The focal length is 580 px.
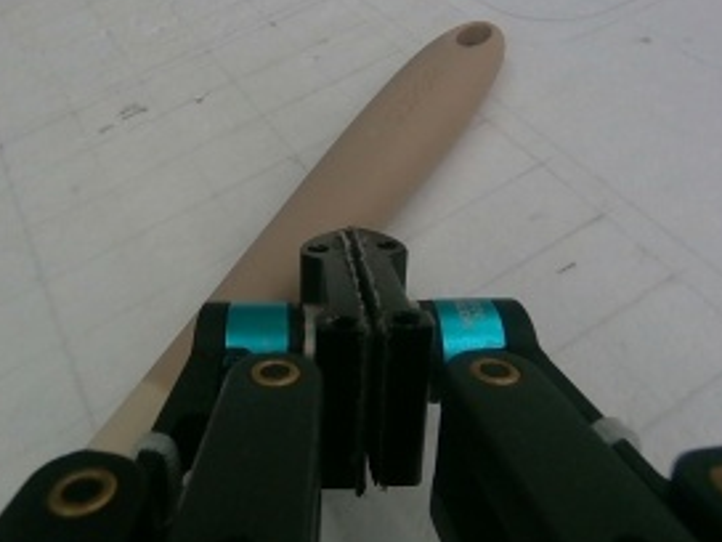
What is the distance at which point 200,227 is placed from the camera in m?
0.139

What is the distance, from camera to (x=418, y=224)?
0.133 metres

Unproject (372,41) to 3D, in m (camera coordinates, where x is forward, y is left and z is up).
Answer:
(0.178, -0.003, 0.071)

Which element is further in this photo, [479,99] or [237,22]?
[237,22]

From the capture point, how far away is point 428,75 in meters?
0.144

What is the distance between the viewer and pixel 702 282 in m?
0.127

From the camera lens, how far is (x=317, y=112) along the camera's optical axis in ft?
0.527

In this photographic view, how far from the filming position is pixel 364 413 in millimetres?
76

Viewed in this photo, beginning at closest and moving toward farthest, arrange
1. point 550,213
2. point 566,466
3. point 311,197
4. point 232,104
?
1. point 566,466
2. point 311,197
3. point 550,213
4. point 232,104

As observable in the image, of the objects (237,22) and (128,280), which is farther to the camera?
(237,22)

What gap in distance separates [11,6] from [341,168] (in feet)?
0.564

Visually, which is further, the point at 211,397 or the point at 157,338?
the point at 157,338

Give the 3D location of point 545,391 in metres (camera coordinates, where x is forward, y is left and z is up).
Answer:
(0.067, -0.020, -0.013)

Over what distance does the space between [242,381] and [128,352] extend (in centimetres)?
6.7

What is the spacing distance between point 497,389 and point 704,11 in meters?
0.163

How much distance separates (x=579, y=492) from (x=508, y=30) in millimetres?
156

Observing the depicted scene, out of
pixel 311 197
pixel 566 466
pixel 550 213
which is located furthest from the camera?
pixel 550 213

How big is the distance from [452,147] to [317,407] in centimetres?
10.3

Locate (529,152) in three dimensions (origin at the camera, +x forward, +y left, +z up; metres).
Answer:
(0.149, -0.041, 0.029)

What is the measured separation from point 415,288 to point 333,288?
0.159 feet

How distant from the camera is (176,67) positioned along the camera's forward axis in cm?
17.6

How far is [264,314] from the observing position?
0.079m

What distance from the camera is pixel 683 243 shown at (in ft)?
0.435
